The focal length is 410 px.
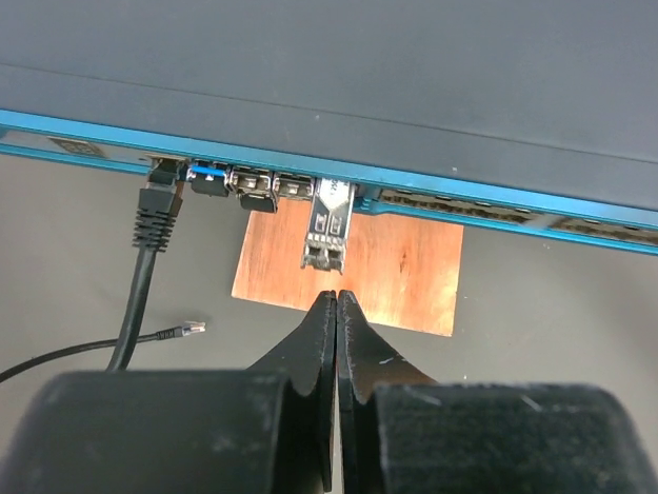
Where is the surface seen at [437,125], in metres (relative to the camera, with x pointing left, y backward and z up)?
(-0.035, -0.131, 0.039)

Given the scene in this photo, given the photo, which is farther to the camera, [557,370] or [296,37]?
[557,370]

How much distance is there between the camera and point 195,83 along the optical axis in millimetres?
134

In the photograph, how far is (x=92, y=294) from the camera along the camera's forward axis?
1.347 feet

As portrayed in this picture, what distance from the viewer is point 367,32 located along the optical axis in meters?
0.137

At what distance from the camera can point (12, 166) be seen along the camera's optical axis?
0.438m

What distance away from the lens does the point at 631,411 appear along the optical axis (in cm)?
40.8

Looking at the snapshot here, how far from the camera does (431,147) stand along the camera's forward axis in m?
0.130

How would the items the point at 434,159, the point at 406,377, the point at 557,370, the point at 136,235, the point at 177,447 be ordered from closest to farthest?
the point at 177,447
the point at 406,377
the point at 434,159
the point at 136,235
the point at 557,370

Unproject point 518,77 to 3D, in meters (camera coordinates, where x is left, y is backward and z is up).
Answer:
(-0.063, -0.135, 0.056)

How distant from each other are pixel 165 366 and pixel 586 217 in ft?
1.252

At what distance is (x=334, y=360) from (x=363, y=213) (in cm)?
8.9

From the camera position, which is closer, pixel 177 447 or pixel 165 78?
pixel 177 447

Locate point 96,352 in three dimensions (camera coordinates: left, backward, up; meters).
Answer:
(0.226, -0.398, -0.102)

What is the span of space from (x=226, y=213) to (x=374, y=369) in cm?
37.8

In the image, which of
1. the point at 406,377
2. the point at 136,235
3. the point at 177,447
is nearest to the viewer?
the point at 177,447

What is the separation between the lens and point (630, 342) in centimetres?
42.3

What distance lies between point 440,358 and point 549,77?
326 millimetres

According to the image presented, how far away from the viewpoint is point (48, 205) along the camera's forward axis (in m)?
0.429

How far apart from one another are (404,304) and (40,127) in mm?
340

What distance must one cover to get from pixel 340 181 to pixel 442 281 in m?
0.311

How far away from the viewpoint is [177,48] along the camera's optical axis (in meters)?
0.136
